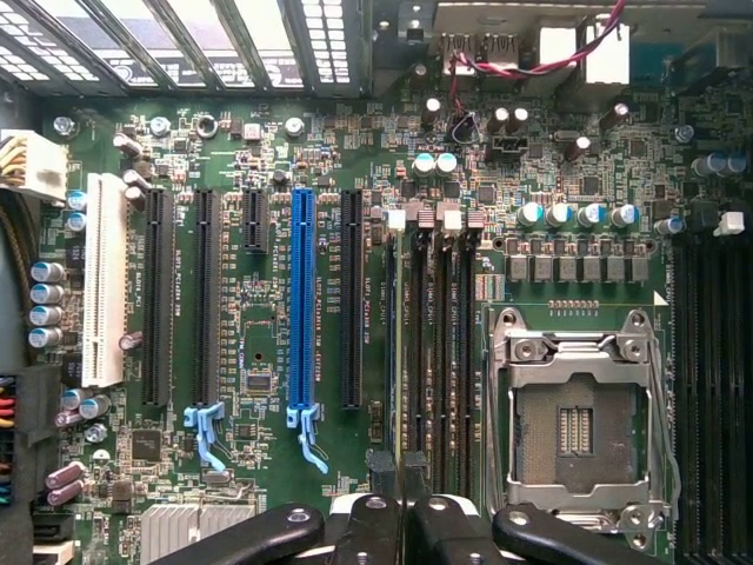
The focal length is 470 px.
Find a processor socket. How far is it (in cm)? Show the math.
Position in the image: (578, 425)
Edges: (486, 428), (651, 429)
Size in pixels = sqrt((651 - 486)^2 + (429 - 428)^2) = 165 px
True size ≈ 7.2 cm
Depth = focal length * true size / size in pixels = 470 * 7.2 / 165 = 20.5 cm
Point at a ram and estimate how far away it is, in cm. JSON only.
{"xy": [392, 354], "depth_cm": 20.0}
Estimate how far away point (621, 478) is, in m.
0.197
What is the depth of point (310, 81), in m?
0.191
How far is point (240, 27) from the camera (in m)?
0.154
